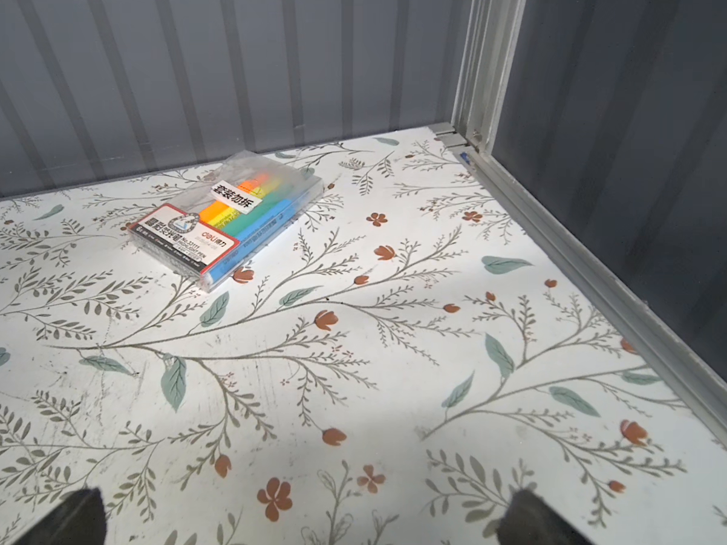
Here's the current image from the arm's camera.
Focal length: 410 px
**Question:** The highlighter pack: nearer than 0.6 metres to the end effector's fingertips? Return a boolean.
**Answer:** true

